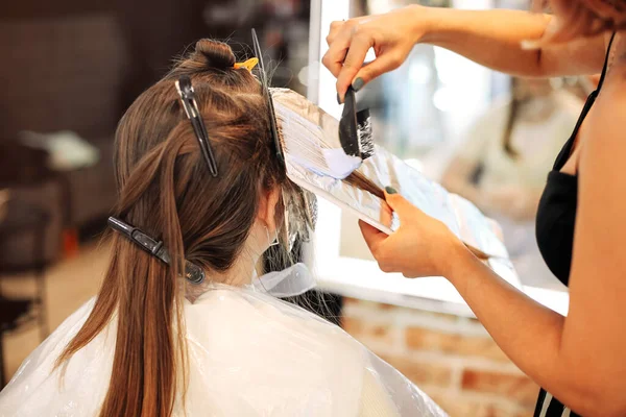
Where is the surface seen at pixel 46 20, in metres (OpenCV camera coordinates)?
(-0.97, -0.69, 2.03)

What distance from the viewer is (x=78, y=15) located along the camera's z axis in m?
2.02

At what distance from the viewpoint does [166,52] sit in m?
1.97

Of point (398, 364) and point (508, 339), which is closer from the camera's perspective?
point (508, 339)

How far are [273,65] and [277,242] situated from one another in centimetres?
87

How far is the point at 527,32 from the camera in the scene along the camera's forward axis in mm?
1037

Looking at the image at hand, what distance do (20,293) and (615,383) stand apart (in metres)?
2.27

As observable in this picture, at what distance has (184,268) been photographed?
79cm

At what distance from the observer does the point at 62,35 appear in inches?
80.7

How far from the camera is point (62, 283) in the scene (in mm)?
2373

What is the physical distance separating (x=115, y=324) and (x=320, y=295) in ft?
2.77

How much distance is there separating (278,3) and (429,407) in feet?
4.38

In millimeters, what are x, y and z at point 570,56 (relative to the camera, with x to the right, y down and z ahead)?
(475, -281, 1026)

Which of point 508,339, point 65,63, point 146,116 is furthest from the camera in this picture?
point 65,63

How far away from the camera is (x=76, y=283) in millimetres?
2395

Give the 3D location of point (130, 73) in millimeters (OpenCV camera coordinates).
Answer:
(-675, -501, 2059)

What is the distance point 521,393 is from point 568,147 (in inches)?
45.4

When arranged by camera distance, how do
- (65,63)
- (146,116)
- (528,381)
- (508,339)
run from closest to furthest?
(508,339), (146,116), (528,381), (65,63)

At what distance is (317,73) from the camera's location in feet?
5.64

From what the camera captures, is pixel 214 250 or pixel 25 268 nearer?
pixel 214 250

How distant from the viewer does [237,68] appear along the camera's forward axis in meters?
0.89

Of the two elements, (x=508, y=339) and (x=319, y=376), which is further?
(x=319, y=376)

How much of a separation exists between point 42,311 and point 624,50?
6.99 feet
